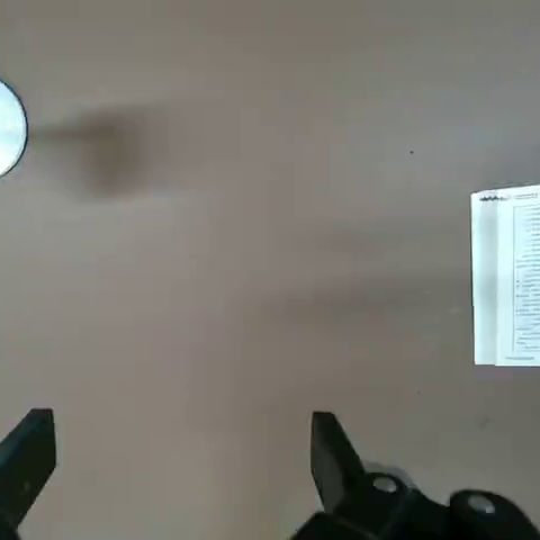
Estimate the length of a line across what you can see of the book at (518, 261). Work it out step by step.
Physical span ~ 23.8 cm
Edges: (518, 187), (518, 365)
Apparent span = 365 - 187 = 178 px
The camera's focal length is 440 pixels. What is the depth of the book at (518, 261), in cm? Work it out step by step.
Depth = focal length * physical span / apparent span = 440 * 23.8 / 178 = 58.8 cm
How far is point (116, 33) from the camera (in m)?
0.562
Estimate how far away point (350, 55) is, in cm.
55.3
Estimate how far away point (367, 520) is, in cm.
8.1
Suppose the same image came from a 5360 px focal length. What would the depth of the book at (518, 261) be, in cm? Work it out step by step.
Depth = focal length * physical span / apparent span = 5360 * 23.8 / 178 = 716.7 cm
